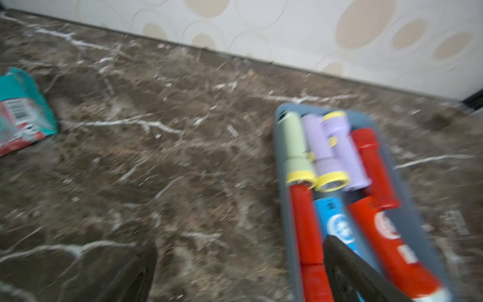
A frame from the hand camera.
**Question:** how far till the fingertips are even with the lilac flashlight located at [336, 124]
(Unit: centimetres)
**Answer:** 20.7 cm

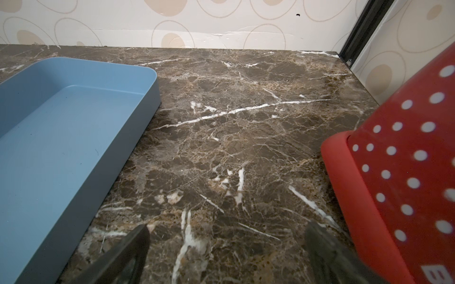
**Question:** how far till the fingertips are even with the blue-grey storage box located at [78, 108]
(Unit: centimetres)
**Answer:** 16.4 cm

